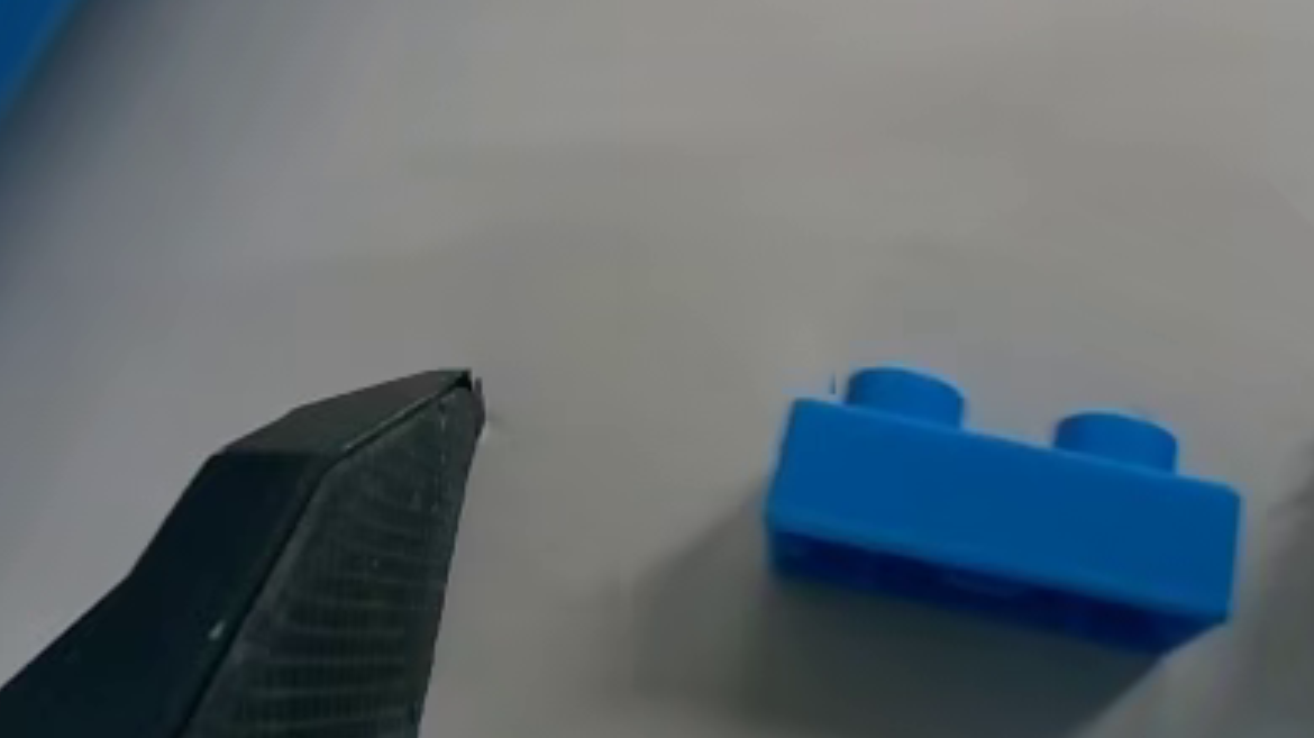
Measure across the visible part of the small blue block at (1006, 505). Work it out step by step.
Physical span ≈ 3.1 cm
Edge pixels: (780, 455), (1234, 556)
Apparent span = sqrt((1234 - 780)^2 + (556 - 455)^2) = 465 px
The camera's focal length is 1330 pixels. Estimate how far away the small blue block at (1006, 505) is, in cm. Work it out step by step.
Depth = focal length * physical span / apparent span = 1330 * 3.1 / 465 = 8.9 cm
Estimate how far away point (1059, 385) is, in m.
0.11
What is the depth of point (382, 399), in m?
0.09
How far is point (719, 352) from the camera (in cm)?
10.7
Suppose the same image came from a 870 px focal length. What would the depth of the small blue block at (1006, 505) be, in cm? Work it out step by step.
Depth = focal length * physical span / apparent span = 870 * 3.1 / 465 = 5.8 cm
